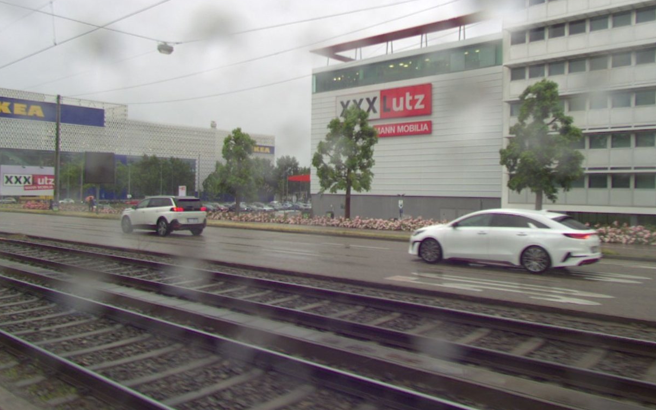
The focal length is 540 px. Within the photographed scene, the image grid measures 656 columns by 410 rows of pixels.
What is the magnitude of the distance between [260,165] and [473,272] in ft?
99.1

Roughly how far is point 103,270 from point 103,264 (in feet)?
2.83

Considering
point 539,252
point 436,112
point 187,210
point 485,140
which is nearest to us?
point 539,252

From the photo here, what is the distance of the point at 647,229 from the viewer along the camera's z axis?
19753mm

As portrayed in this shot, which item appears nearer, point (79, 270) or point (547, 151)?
point (79, 270)

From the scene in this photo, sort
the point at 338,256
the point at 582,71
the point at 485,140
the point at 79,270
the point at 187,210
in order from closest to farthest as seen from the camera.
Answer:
the point at 79,270 < the point at 338,256 < the point at 187,210 < the point at 582,71 < the point at 485,140

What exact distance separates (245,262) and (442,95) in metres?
67.6

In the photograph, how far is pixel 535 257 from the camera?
1221 cm

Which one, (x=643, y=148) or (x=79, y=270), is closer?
(x=79, y=270)

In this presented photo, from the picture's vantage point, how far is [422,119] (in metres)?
79.0

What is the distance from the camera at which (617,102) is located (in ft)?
154

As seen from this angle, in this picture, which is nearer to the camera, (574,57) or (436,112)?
(574,57)

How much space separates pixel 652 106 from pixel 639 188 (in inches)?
262

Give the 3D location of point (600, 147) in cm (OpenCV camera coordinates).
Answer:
(2375, -488, 4775)

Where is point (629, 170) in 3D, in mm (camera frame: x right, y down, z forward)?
(24792, -2802, 45092)

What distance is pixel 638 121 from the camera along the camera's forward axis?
45.8m

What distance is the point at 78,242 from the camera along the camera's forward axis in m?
19.6

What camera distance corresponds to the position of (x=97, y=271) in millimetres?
12329

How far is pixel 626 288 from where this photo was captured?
34.3ft

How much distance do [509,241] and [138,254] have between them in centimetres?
956

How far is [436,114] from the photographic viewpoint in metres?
77.5

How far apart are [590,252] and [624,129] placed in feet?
129

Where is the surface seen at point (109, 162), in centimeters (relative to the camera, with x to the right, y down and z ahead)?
(-1939, -368, 4751)
